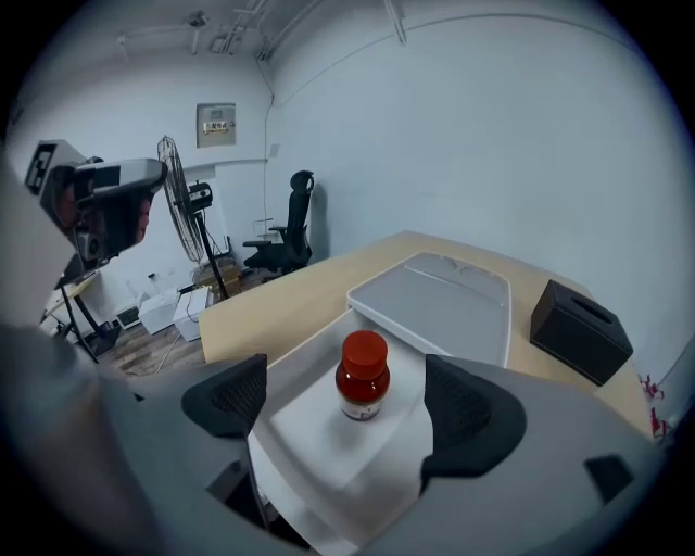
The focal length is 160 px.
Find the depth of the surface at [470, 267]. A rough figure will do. About 28 centimetres.
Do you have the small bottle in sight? Yes.
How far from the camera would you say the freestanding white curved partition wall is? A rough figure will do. I can't find the freestanding white curved partition wall in this picture.
